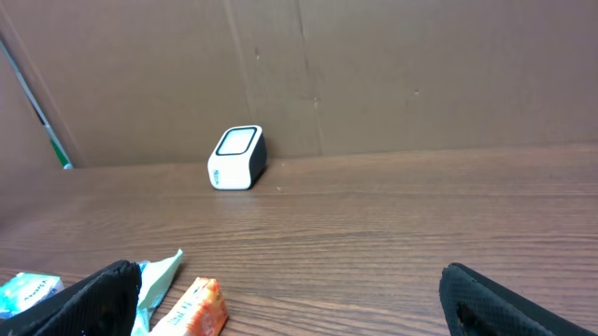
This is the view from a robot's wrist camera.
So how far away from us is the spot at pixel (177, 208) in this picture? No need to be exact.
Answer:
22 in
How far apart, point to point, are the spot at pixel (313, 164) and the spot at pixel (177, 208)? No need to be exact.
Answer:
11 in
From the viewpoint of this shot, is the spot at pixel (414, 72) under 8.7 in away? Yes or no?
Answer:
no
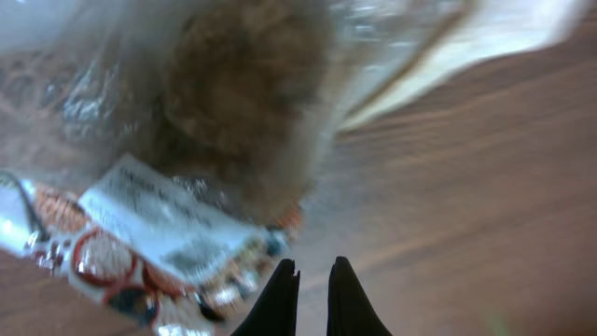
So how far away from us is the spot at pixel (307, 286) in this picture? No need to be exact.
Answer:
6 in
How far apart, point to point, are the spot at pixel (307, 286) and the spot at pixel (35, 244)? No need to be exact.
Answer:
5 in
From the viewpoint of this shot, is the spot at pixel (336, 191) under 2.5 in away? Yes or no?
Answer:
no
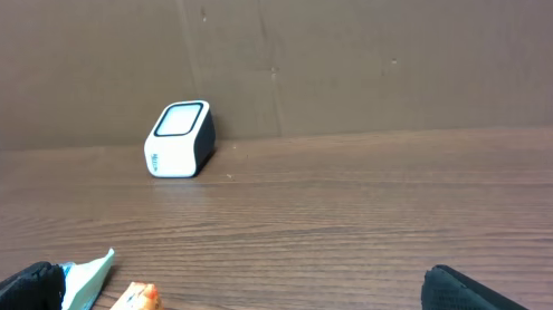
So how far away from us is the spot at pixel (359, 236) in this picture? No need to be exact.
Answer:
15 in
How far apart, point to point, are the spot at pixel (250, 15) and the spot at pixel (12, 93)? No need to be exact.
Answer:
24 in
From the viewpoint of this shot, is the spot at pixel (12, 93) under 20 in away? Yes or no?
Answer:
no
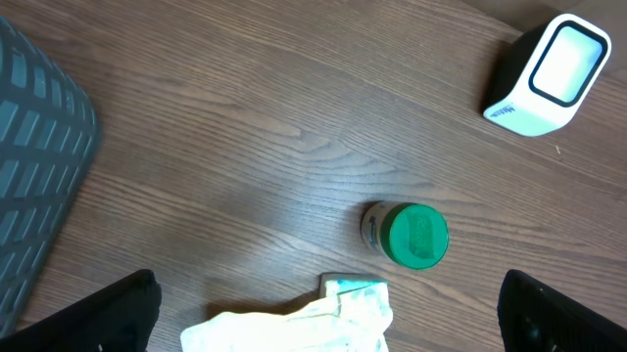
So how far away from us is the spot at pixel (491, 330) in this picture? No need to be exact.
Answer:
3 in
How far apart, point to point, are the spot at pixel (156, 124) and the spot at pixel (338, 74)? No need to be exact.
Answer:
9 in
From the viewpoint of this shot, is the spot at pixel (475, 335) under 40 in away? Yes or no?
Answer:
yes
